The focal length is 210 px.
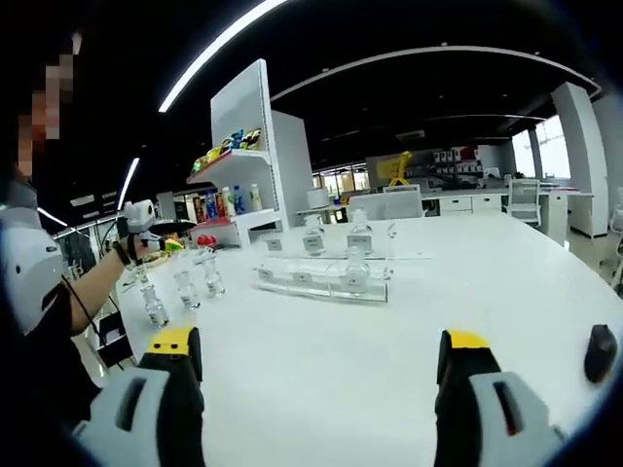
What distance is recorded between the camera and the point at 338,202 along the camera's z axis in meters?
3.134

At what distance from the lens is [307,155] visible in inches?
150.59

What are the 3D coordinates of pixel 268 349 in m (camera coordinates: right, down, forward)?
(-0.076, 0.171, 0.262)

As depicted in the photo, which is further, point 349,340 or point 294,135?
point 294,135

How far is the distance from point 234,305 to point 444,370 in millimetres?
443

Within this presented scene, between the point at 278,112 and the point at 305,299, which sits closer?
the point at 305,299

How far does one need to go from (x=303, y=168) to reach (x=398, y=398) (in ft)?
12.571

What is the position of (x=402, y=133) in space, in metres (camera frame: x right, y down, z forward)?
(2.197, -2.665, 4.676)

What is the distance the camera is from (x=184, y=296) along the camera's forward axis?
1.274 feet

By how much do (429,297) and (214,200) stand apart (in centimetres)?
128.7

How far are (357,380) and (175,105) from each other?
3656 mm

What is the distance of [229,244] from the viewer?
110.7 cm

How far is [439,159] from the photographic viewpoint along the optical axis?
14.215ft

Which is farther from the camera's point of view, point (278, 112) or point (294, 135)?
point (294, 135)

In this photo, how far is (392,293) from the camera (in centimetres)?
36.5

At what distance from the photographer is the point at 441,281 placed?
0.359 meters

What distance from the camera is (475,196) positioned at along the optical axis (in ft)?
5.988

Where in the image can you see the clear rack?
(320, 276)
